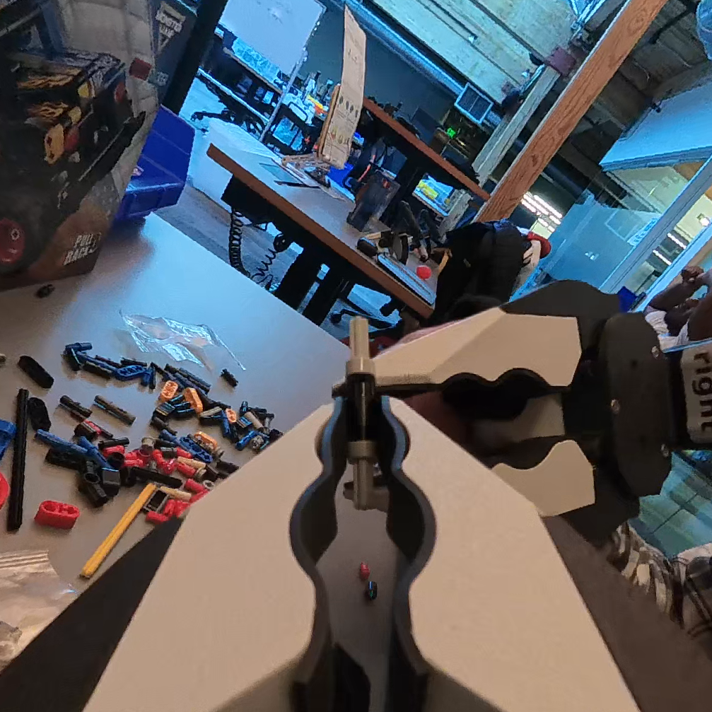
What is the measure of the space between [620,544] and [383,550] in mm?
154

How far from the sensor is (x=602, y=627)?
6.9cm

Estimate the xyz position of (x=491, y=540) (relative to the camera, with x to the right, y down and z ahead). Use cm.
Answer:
(2.1, 2.9, 8.5)

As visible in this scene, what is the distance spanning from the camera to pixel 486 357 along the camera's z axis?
0.577 feet

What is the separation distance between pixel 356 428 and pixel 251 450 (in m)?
0.255

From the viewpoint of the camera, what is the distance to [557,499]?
186 mm

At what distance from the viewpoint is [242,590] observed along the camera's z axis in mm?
76

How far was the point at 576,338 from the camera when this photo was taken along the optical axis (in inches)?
8.20

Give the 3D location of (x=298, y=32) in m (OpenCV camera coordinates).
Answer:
(-0.455, -2.533, 5.247)

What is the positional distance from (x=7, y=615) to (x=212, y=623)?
164 mm

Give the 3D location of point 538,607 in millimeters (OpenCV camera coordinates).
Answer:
(25, 34, 72)

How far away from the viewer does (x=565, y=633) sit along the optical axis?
6.8cm

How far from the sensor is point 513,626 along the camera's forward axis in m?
0.069

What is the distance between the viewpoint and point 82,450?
278 mm

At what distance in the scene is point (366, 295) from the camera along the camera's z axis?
441.8 cm
